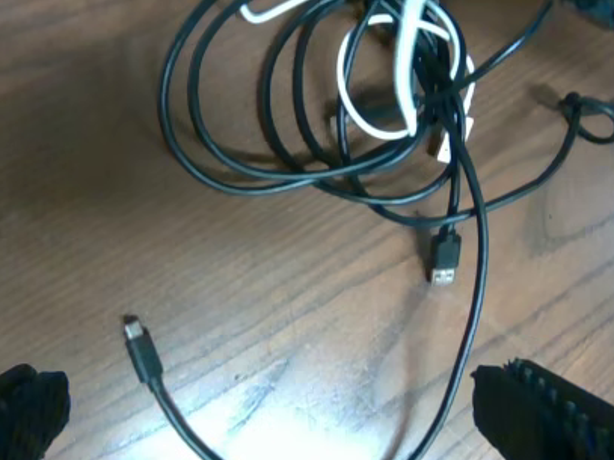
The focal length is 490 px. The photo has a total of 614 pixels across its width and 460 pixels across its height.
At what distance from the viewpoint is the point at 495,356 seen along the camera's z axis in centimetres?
27.4

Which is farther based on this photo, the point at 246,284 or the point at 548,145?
the point at 548,145

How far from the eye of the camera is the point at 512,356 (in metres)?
0.276

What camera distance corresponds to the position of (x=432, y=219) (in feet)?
0.859

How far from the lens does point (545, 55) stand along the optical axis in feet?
1.009

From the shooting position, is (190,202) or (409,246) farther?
(409,246)

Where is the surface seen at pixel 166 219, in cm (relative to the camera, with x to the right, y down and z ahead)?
(-6.8, -0.5, 23.4)

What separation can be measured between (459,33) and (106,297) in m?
0.232

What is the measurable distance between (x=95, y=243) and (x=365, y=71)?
0.169m

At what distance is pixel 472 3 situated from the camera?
0.297m

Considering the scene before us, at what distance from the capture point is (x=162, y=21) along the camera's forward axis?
245 millimetres

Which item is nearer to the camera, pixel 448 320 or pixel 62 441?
pixel 62 441

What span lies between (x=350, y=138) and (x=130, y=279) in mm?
135

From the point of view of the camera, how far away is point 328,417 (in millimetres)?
244

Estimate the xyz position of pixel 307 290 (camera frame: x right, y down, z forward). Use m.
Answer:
(0.000, 0.030, 0.249)

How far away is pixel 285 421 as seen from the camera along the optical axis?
23.9 cm

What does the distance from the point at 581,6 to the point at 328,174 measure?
12.7 cm

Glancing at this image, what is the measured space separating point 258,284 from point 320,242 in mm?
39

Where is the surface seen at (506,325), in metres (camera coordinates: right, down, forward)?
(0.109, 0.052, 0.278)

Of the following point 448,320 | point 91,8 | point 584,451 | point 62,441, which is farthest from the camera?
point 448,320

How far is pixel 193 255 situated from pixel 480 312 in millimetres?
158

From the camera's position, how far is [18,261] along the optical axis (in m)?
0.214

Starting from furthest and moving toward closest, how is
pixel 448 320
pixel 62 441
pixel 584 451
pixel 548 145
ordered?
pixel 548 145
pixel 448 320
pixel 62 441
pixel 584 451
